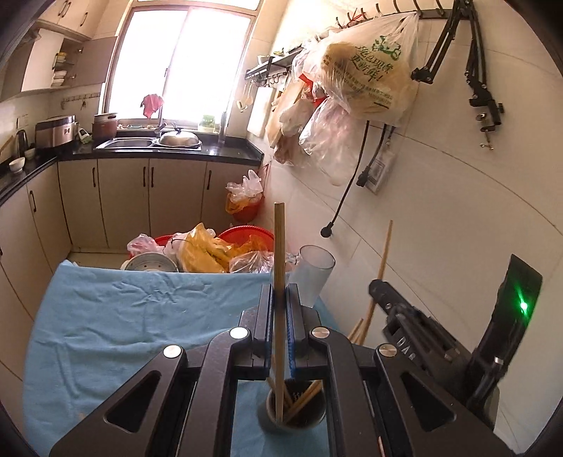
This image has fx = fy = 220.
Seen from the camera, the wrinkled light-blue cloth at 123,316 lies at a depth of 328 millimeters.
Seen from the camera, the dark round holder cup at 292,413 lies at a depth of 234 millimeters.
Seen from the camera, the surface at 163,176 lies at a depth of 1158 millimeters.
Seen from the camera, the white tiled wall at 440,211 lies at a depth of 357 millimeters.
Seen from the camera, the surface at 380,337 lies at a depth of 477 millimeters.
